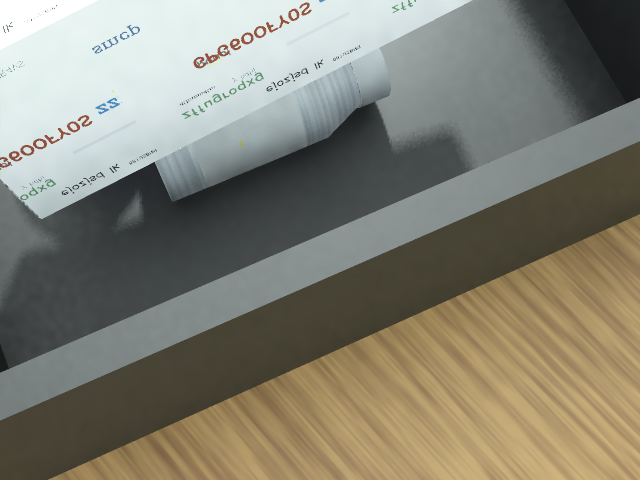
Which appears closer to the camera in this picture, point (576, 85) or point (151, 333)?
point (151, 333)

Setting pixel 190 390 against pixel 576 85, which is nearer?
pixel 190 390

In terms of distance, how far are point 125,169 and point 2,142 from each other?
0.043 meters

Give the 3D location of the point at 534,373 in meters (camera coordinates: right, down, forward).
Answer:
(0.084, 0.052, 0.358)

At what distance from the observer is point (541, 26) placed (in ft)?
1.315

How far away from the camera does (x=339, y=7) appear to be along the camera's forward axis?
10.96 inches

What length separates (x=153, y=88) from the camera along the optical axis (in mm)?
274

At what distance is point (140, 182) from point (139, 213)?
14mm

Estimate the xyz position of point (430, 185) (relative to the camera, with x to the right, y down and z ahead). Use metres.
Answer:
(0.046, -0.023, 0.378)

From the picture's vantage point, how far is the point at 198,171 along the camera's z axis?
0.347 metres

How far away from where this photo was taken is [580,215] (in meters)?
0.323

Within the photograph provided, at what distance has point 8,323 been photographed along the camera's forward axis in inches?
14.17

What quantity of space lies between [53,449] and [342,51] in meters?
0.160

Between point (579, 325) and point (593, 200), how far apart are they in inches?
2.93

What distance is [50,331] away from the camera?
0.359 m

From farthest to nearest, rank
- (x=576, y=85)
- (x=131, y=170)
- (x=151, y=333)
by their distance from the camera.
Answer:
1. (x=576, y=85)
2. (x=131, y=170)
3. (x=151, y=333)

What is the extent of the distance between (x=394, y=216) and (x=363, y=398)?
0.125 metres

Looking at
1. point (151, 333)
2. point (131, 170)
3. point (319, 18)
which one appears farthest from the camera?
point (131, 170)

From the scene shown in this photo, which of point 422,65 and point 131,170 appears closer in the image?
point 131,170

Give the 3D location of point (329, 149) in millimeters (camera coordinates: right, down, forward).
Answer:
(4, -38, 383)

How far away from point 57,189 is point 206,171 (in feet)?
0.229

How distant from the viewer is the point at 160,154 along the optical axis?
0.299 metres

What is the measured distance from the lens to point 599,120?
26.0cm
